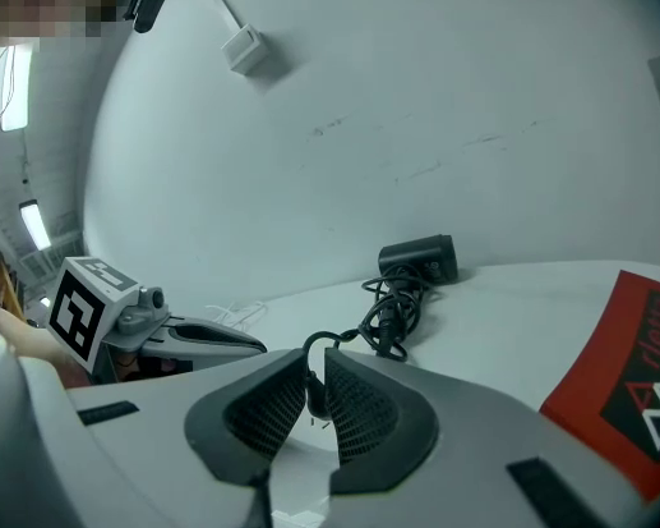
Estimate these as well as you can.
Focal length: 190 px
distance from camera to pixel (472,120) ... 24 cm
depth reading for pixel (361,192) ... 36 cm
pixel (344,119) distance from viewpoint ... 31 cm
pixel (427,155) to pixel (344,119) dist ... 16 cm
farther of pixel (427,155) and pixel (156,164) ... pixel (156,164)
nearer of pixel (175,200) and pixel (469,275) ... pixel (469,275)
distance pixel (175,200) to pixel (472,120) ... 82 cm
